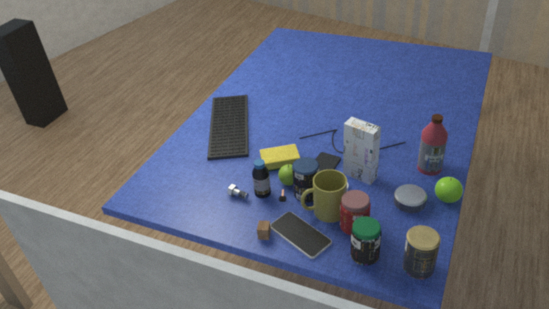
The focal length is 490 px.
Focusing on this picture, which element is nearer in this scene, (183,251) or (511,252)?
(183,251)

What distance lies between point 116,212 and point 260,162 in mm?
440

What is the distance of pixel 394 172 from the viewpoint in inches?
56.27

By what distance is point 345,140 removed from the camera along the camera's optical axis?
53.50 inches

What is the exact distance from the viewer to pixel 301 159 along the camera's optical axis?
1.332 m

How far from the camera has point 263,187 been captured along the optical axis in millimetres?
1356

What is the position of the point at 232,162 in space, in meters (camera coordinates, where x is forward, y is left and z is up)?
(1.521, 0.131, -0.023)

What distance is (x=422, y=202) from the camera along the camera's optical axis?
1.278 m

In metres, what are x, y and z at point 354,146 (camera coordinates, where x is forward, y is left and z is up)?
(1.350, -0.222, 0.021)

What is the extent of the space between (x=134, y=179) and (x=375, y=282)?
0.783 meters

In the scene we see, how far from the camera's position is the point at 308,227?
50.04 inches

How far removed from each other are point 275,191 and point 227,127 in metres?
0.350

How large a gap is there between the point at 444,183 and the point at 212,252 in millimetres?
1346

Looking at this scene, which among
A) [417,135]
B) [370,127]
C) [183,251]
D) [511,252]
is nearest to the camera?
[183,251]

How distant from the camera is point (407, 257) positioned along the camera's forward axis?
43.80 inches

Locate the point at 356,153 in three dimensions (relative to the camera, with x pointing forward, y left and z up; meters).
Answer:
(1.358, -0.229, 0.004)

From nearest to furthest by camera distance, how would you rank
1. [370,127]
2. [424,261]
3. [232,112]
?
[424,261]
[370,127]
[232,112]

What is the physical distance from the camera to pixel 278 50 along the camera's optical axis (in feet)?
6.878

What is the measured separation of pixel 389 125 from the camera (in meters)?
1.613

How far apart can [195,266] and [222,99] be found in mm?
985

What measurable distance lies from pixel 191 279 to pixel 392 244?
53.9cm

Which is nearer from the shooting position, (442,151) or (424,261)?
(424,261)
